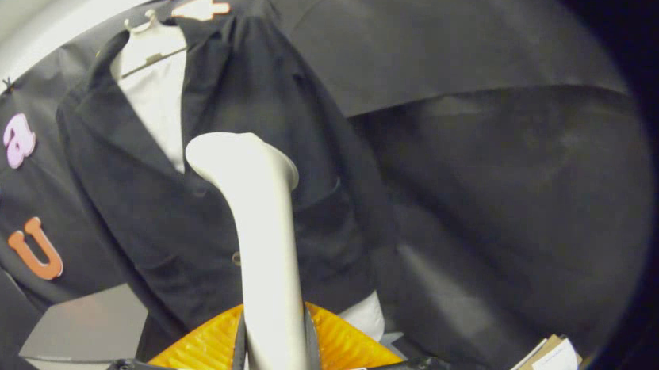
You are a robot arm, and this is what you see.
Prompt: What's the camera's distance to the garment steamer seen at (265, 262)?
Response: 12.1 cm

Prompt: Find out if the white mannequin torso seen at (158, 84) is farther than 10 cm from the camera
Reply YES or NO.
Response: YES

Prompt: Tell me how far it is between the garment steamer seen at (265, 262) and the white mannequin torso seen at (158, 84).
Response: 31.6 cm

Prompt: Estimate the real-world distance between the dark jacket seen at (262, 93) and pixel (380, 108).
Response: 33.8 cm

